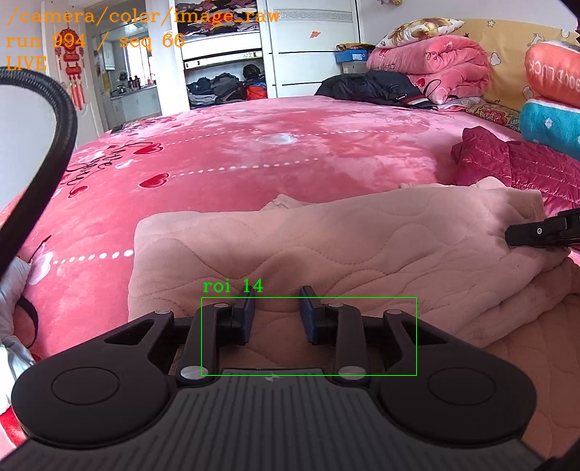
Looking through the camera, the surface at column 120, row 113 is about 4.75 m away.
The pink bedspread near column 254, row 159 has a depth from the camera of 0.42 m.
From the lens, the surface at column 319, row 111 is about 0.75 m away.
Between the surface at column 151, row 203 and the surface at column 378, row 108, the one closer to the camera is the surface at column 151, row 203.
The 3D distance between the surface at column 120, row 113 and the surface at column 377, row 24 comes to 5.23 m.
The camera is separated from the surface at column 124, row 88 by 4.72 m.
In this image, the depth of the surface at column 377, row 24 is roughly 1.65 m.
